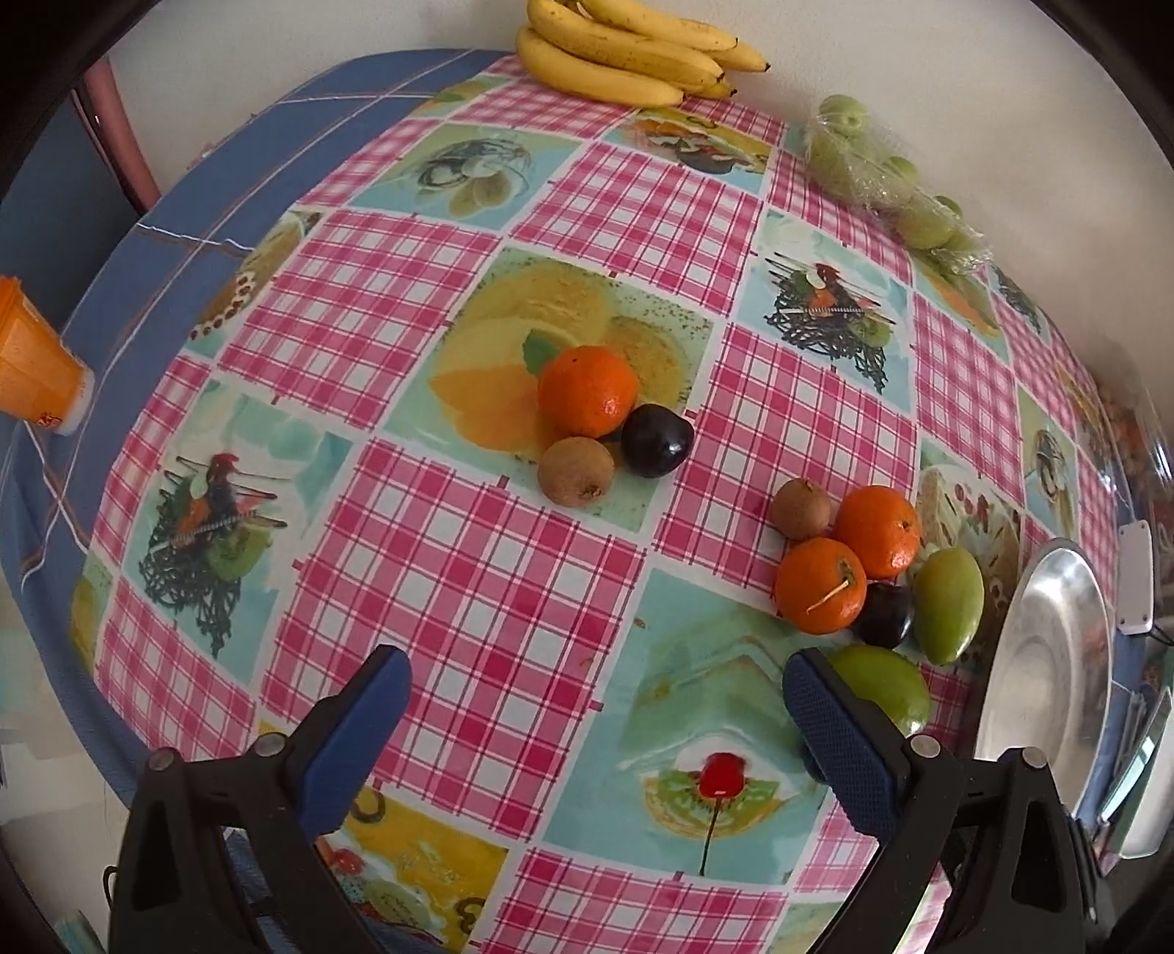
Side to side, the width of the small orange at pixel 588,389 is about 1.4 inches.
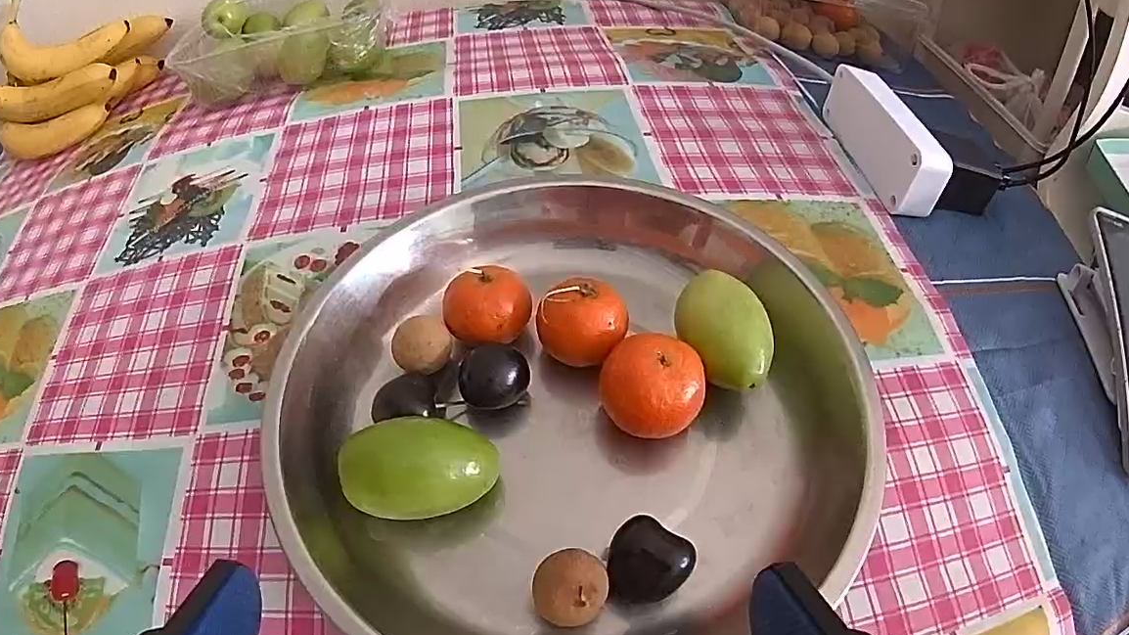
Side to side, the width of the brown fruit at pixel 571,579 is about 1.0 inches.
